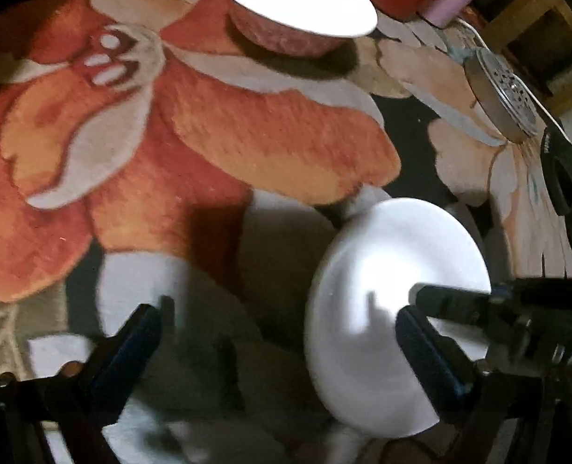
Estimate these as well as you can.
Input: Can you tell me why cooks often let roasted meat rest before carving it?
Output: Resting helps the meat hold on to its juices when it is cut.
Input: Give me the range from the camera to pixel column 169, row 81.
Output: 14.9 centimeters
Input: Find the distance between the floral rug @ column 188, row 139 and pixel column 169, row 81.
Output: 4.5 centimeters
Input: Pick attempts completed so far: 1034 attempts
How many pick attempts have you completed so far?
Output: I have completed 1034 pick attempts so far.
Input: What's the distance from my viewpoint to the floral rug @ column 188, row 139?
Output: 14.6 centimeters
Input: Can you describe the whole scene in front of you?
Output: I see a patterned fabric in orange, grey and black, with a smooth white rounded object near my black gripper fingers. Near the top edge there is another item with a white top and a reddish-brown side, and a round metallic-looking object sits toward the upper right.
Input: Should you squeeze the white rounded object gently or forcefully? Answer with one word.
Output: Gently
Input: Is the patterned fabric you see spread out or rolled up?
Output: The patterned fabric is spread out.
